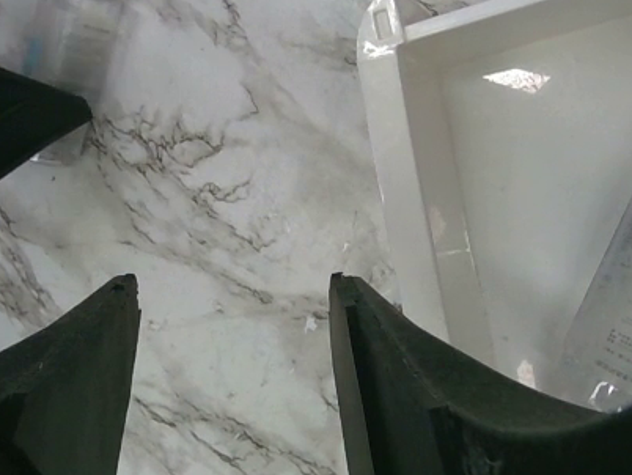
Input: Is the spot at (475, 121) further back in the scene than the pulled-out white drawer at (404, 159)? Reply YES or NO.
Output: YES
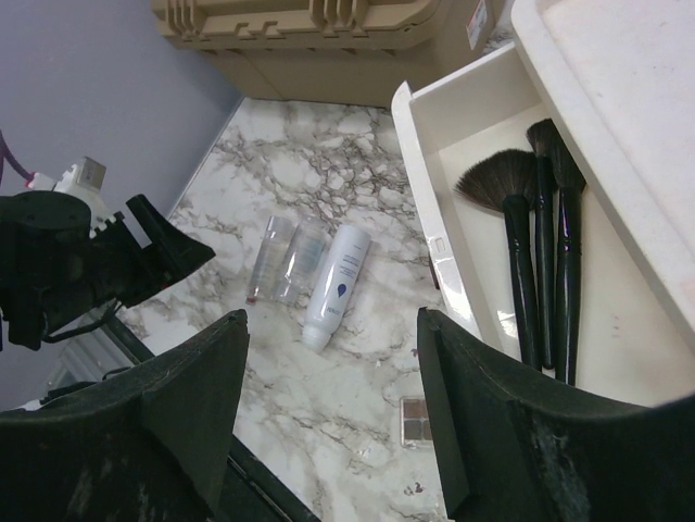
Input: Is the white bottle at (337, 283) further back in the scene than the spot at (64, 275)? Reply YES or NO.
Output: YES
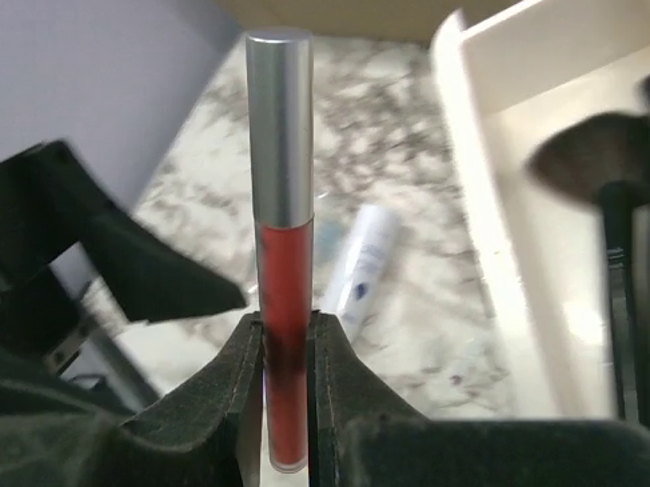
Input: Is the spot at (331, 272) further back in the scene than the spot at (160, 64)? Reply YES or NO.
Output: NO
